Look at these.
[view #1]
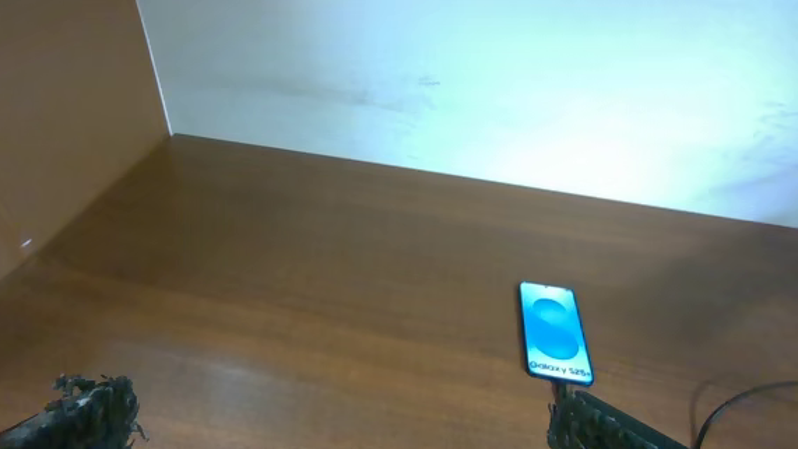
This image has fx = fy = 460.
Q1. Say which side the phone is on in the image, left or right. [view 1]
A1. Right

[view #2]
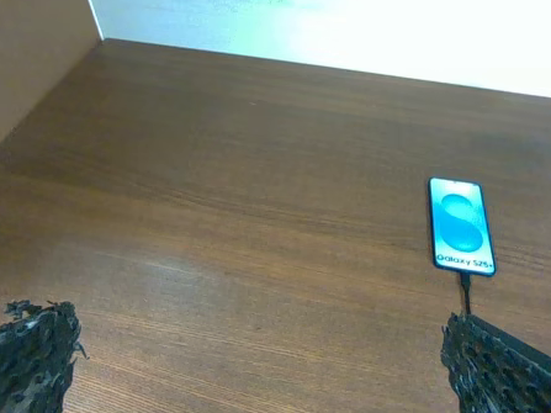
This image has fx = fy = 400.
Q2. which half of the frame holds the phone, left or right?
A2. Right

